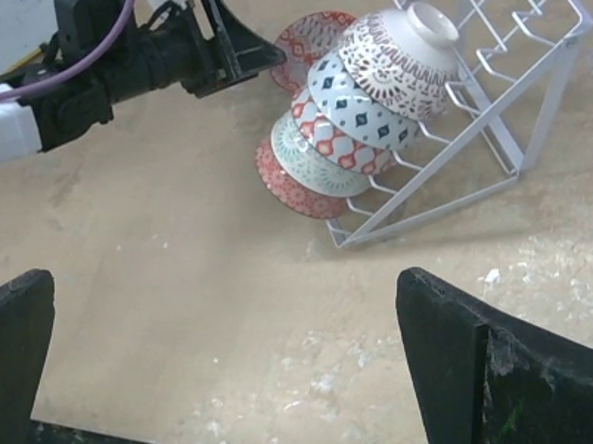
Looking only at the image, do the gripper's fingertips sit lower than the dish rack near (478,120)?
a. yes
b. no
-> a.
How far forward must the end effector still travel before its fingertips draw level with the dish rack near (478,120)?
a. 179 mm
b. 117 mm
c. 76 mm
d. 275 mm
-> d.
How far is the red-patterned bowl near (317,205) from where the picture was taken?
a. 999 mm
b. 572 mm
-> b.
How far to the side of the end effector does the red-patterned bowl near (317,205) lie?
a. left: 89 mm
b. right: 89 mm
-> b.
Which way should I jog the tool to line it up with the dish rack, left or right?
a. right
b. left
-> a.
